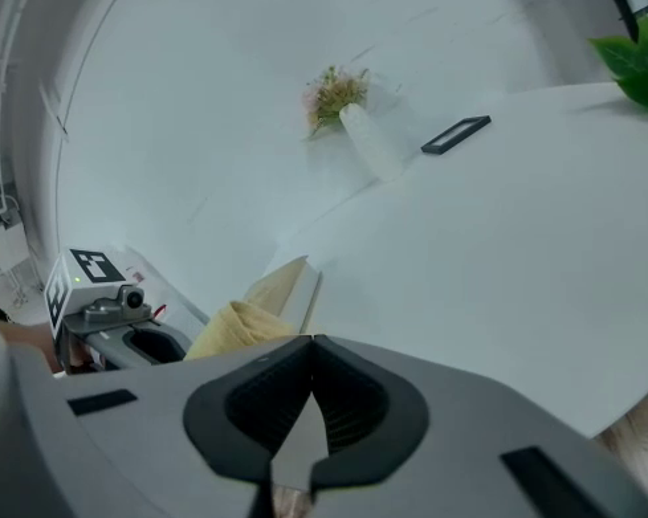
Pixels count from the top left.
### Find the distance between the surface at (415,257) and the camera.
22.1 cm

### Next, the distance between the surface at (353,194) and the surface at (345,296).
41.9 cm

### Measure the straight-line distance from the surface at (370,86) to the surface at (426,243).
48.4 cm

### How far is the surface at (274,219) from where the picture was taken?
66.7 cm

### Does the surface at (407,334) or the surface at (345,296) sit farther from the camera?
The surface at (345,296)

### From the camera, how far is the surface at (426,243)?
22.6 cm

### please estimate depth for the surface at (370,86)
42.2 cm

### Report the point-to-point distance between the surface at (415,257) and the surface at (407,334).
9.5 cm

